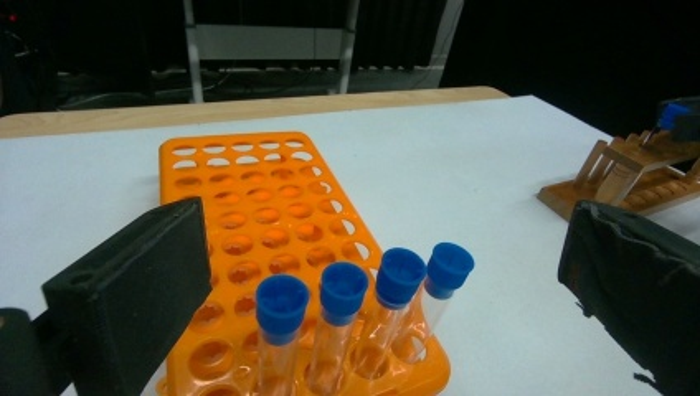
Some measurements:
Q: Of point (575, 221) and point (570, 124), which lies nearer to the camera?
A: point (575, 221)
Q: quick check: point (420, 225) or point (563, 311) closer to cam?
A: point (563, 311)
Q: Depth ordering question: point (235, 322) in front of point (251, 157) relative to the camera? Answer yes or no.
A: yes
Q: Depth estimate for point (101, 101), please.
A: 166.1cm
